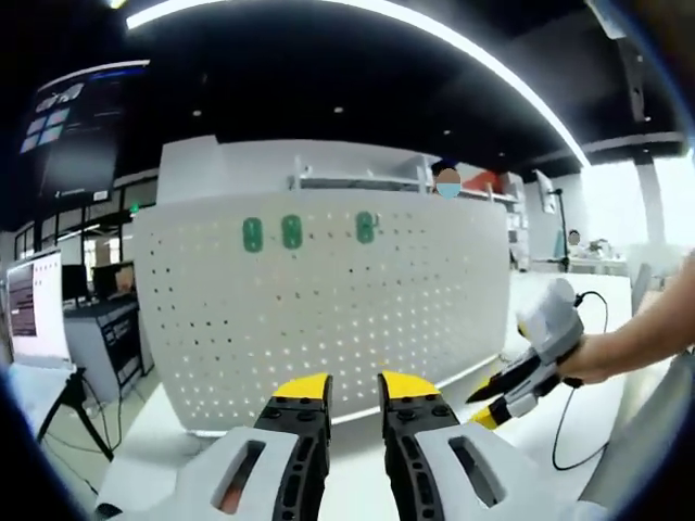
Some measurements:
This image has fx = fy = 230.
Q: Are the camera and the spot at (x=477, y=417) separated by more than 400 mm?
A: No
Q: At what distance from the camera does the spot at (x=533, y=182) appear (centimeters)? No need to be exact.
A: 373 cm
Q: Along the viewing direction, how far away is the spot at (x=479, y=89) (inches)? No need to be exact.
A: 70 in
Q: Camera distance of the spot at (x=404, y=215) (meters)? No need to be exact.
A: 0.35 m
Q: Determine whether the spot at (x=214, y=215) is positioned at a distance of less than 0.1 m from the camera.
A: No
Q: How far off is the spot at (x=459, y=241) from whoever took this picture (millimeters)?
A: 392 mm
